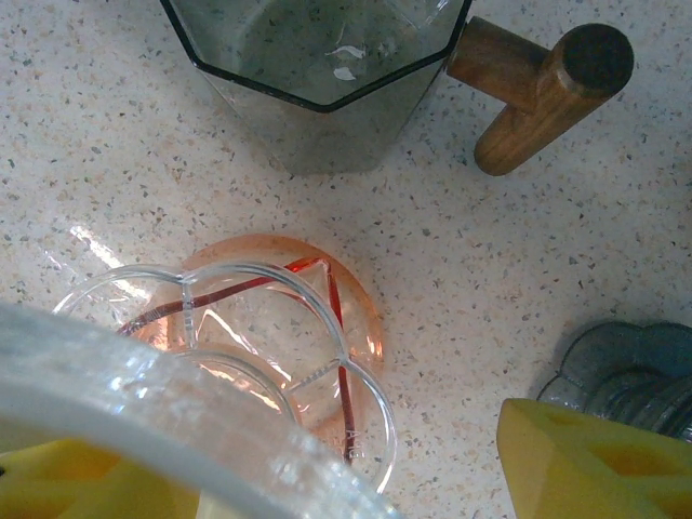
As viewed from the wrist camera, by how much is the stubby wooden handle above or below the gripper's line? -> Jog 6.5 cm up.
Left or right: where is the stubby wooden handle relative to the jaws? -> I'd say right.
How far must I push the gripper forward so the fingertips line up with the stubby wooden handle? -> 4.8 cm.
